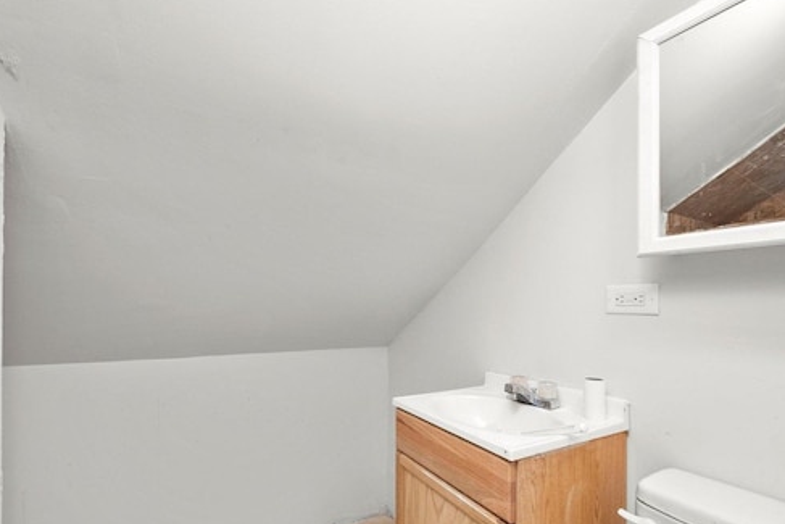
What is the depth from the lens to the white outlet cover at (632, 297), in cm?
108.3
